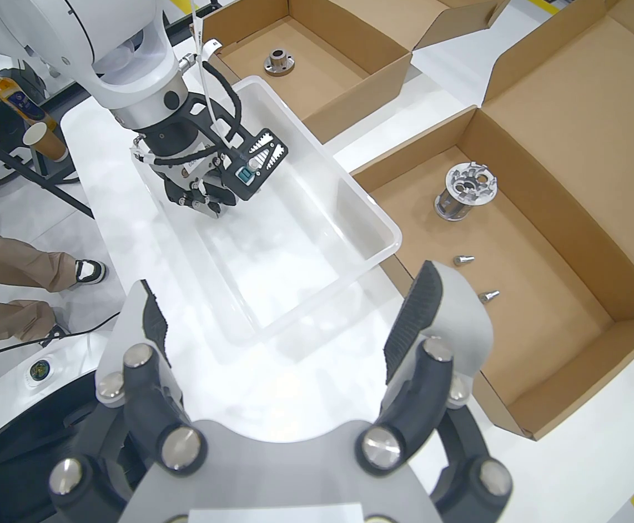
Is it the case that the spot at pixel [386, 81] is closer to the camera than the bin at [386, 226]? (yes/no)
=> No.
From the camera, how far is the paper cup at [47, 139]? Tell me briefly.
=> Around 0.616 m.
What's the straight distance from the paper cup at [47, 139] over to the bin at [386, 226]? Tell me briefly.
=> That's roughly 0.916 m.
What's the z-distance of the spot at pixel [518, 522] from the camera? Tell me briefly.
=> 0.271 m, roughly.
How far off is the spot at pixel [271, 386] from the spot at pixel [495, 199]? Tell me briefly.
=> It's about 0.382 m.
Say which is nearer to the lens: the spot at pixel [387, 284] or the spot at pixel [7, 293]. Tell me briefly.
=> the spot at pixel [387, 284]
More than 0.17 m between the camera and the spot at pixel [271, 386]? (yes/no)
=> Yes.
